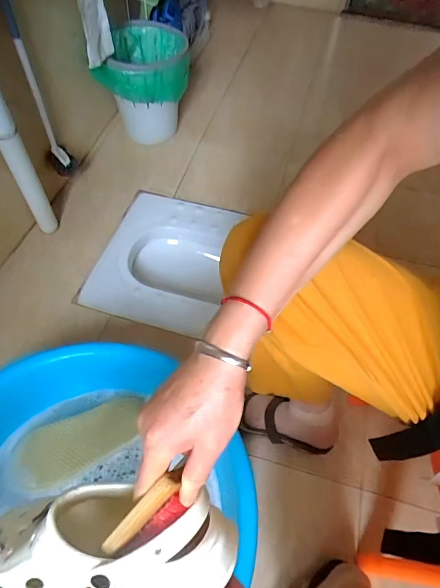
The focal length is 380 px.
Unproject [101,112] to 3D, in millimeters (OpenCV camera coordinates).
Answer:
(-344, -526, 1093)

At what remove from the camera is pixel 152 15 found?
1.17 m

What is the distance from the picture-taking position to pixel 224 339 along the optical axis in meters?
0.28

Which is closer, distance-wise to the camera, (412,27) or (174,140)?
(174,140)

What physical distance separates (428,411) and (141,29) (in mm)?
1185

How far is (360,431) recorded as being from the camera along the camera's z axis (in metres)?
0.74

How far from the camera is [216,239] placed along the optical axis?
104.0 cm

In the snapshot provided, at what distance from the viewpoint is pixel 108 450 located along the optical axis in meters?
0.66

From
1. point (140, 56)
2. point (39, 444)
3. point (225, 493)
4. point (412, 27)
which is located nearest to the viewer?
point (225, 493)

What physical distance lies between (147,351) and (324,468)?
40.5 cm

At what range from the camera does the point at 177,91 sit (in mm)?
1044

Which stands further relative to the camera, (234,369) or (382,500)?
(382,500)

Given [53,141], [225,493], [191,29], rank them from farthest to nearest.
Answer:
[191,29]
[53,141]
[225,493]

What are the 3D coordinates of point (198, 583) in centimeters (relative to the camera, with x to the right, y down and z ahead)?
(-1.6, 21.7, 28.4)

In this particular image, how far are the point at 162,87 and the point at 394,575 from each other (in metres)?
1.16

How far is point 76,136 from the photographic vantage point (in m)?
1.17

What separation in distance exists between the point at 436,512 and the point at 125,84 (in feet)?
3.87

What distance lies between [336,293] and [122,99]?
2.982 feet

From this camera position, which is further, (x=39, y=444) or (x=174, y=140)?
(x=174, y=140)

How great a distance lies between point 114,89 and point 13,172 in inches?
14.65

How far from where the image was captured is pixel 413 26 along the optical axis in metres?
1.90

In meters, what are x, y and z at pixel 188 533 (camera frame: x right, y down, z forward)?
(-0.025, 0.191, 0.302)

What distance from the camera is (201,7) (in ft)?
4.50
